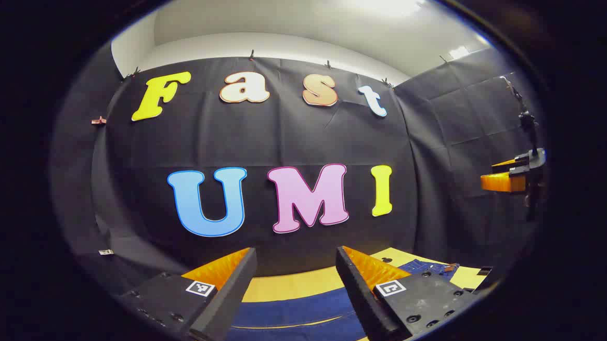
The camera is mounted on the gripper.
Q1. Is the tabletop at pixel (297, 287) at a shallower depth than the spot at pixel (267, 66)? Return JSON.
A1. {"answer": true}

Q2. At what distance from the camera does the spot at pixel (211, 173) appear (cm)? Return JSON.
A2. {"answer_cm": 57.4}

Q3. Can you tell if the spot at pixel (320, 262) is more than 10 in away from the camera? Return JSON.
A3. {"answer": true}

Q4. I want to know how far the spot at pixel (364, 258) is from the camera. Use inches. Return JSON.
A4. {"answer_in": 4.4}

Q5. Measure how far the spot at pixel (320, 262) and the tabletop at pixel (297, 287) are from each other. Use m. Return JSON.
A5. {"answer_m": 0.175}

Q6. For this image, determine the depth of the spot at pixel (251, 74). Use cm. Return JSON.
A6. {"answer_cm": 68.7}

